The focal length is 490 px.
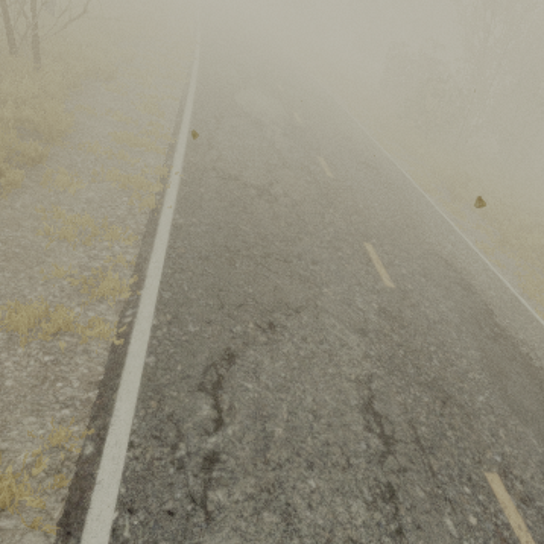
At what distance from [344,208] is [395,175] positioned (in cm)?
543

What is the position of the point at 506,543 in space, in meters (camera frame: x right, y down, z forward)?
(2.13, 2.43, 4.32)

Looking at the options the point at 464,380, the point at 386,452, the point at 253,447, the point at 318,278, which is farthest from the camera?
the point at 318,278

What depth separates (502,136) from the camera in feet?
86.7

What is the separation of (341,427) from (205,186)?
564 cm

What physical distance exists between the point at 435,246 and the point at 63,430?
27.1 feet

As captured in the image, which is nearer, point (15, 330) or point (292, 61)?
point (15, 330)

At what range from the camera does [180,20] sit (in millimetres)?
31252

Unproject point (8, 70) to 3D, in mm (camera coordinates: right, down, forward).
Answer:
(-5176, -4092, 10371)

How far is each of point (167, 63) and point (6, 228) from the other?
13662 mm

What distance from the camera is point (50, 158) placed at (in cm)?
862

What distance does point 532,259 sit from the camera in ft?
41.3

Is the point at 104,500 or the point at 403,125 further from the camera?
the point at 403,125

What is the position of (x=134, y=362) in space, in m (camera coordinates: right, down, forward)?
(-1.28, 0.85, 5.09)

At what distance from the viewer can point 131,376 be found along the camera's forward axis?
4.94m

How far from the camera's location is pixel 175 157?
10.1m

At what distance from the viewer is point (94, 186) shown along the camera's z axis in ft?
27.2

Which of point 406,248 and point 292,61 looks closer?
point 406,248

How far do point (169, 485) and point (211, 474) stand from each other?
0.34m

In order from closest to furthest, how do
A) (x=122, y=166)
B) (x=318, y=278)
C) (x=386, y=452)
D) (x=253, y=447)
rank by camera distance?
(x=253, y=447) < (x=386, y=452) < (x=318, y=278) < (x=122, y=166)

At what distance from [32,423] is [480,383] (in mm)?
5095

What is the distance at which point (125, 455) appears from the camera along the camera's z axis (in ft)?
13.9
